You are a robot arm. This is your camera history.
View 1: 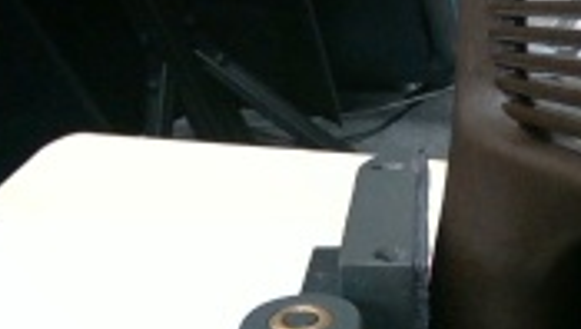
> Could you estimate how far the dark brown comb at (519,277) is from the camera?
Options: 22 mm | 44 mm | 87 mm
87 mm
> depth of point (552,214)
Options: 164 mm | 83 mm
83 mm
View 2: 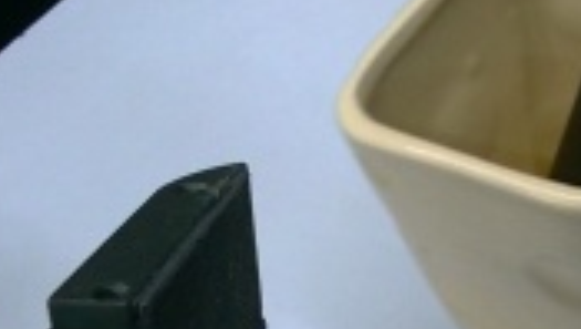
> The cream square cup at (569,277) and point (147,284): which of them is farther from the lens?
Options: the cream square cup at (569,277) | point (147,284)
the cream square cup at (569,277)
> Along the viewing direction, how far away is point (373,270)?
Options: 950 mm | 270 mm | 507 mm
270 mm
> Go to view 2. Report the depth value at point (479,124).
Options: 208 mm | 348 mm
208 mm
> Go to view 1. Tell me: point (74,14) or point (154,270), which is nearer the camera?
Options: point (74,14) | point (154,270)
point (154,270)
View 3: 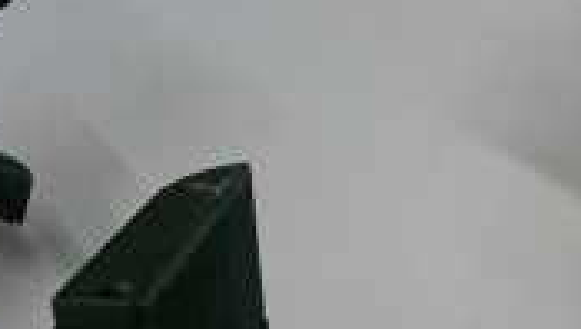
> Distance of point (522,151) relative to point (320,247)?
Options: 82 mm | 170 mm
82 mm
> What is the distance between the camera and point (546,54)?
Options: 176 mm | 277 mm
277 mm
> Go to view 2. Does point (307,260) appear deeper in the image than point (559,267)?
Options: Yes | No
Yes
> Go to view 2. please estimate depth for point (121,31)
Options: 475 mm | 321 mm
475 mm
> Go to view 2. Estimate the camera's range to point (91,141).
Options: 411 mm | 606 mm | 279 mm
411 mm
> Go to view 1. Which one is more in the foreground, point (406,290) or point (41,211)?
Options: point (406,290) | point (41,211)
point (406,290)
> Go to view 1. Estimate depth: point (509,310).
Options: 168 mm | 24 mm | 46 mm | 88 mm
88 mm
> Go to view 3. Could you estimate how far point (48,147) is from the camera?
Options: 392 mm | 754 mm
392 mm
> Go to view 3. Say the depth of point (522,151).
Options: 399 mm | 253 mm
253 mm
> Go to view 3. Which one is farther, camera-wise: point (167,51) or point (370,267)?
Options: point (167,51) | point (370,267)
point (167,51)
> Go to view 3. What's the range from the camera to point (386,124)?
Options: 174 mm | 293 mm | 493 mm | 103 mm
293 mm
